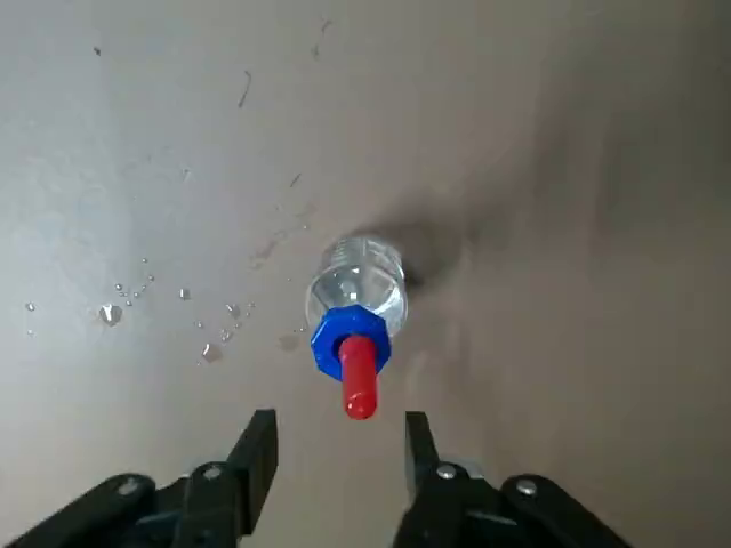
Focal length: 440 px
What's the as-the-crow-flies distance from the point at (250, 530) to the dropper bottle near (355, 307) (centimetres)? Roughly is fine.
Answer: 10 centimetres
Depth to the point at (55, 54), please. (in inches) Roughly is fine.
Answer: 10 inches
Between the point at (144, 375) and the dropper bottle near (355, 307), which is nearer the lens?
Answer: the dropper bottle near (355, 307)
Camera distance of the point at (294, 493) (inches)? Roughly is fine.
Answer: 14 inches
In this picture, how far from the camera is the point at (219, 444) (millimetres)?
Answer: 346 millimetres
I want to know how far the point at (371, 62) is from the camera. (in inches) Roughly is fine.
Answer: 10 inches
